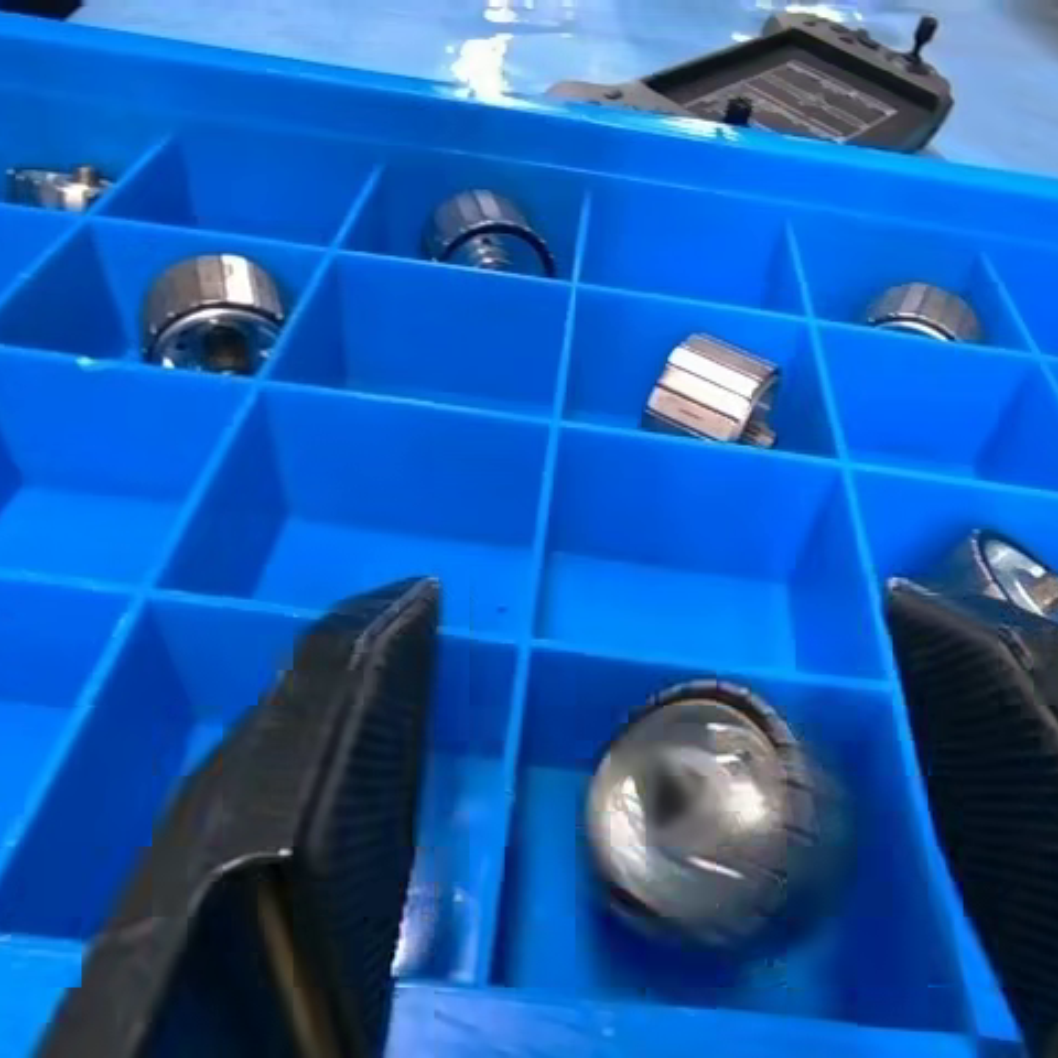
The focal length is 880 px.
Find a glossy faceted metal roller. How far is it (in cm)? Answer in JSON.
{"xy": [715, 825], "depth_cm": 10.9}
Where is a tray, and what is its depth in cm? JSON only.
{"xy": [113, 534], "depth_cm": 17.1}
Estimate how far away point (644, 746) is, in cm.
11.7
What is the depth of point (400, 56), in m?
0.40
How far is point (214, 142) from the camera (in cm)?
21.9
